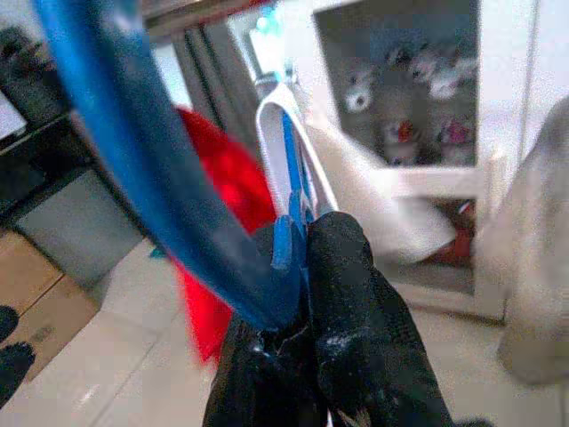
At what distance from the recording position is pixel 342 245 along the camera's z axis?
2.93 inches

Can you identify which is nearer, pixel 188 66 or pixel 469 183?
pixel 469 183

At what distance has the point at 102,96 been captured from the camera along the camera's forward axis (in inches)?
1.71

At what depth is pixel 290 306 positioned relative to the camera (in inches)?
2.47

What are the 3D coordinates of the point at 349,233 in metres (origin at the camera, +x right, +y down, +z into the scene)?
(0.014, 0.005, 0.080)

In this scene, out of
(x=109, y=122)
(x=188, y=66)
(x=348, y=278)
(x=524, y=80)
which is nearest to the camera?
(x=109, y=122)

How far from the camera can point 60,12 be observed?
0.04 metres

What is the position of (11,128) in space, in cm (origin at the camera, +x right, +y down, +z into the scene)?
(-84.9, -24.9, 111.1)

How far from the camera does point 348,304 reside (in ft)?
0.20

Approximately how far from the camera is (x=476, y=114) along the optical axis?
586mm

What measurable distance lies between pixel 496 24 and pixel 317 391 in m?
0.60

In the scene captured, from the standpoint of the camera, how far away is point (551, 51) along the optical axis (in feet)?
1.58

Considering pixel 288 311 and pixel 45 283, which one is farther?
pixel 45 283

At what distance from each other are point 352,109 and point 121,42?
2.368 feet

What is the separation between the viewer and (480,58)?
532mm

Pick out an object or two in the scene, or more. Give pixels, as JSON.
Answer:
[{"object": "blue hanger", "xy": [156, 170]}]

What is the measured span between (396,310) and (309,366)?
1.8cm
